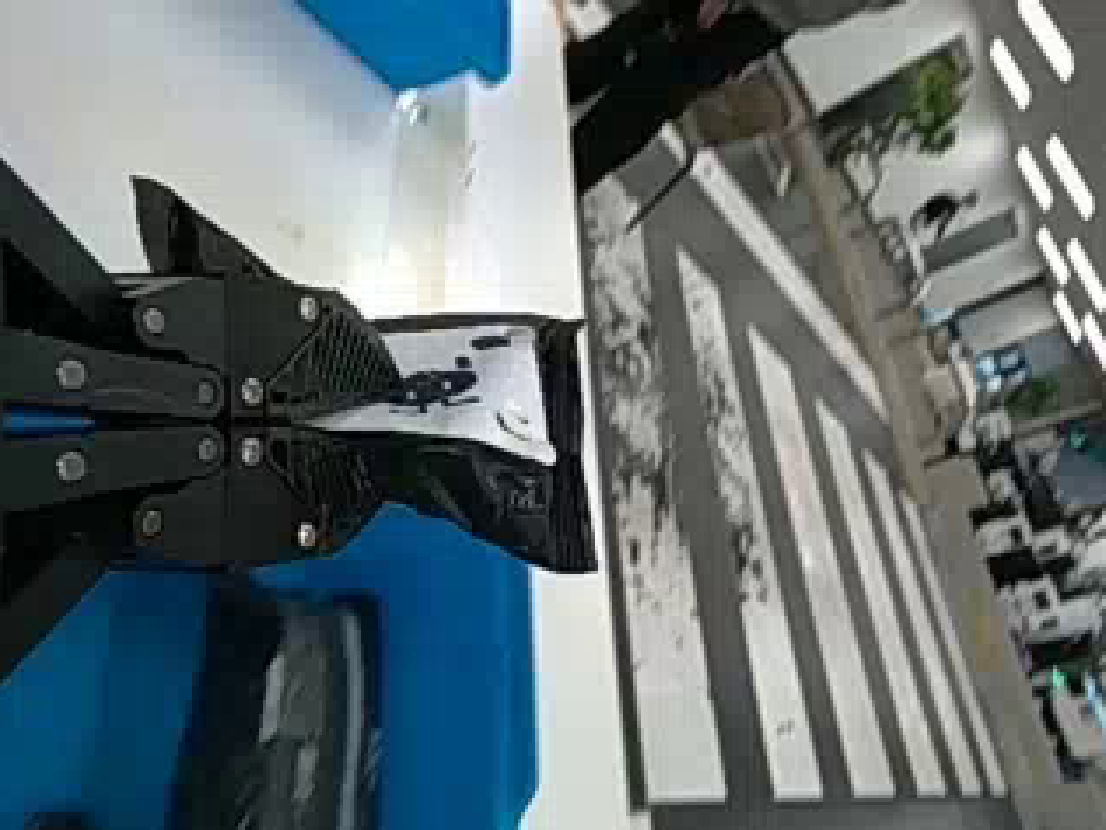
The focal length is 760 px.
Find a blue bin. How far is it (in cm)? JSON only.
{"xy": [418, 40], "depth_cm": 47.7}
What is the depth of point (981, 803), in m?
4.38
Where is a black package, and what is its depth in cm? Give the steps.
Pixel: (278, 761)
Endpoints: (194, 710), (375, 716)
Span in the image = √((375 - 194)² + (716 - 710)²) = 181 px
Real span ≈ 6.3 cm
Distance = focal length · real span / span in the image = 760 · 6.3 / 181 = 26.5 cm
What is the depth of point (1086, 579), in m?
6.77
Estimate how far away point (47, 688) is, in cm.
23.2
